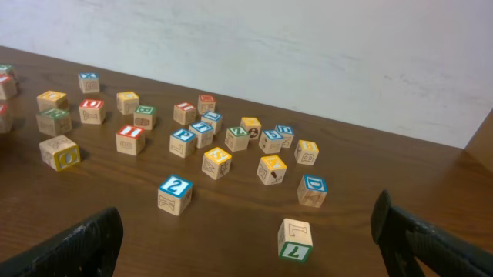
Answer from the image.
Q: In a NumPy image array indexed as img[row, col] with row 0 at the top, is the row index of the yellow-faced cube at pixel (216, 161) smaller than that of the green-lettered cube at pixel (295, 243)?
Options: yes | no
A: yes
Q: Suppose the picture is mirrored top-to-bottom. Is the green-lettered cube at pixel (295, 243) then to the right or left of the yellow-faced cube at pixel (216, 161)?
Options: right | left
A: right
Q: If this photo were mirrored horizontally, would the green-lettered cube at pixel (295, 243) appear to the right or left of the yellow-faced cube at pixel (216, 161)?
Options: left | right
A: left
